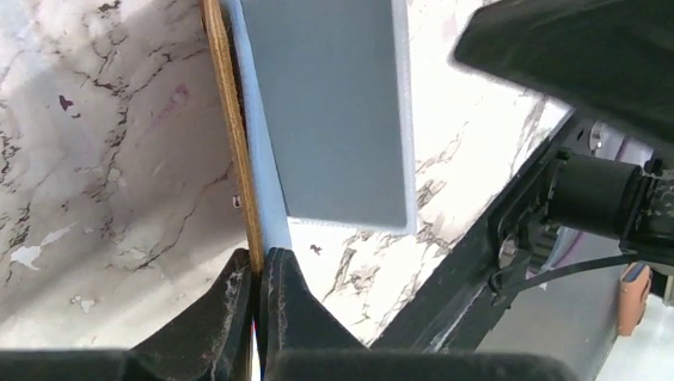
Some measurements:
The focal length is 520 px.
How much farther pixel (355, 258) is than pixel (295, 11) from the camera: 123 mm.
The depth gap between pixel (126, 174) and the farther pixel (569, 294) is 453 mm.
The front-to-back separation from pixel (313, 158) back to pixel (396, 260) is 134 mm.
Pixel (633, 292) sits 840 mm from the camera.
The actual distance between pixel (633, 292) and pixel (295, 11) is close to 860 mm.
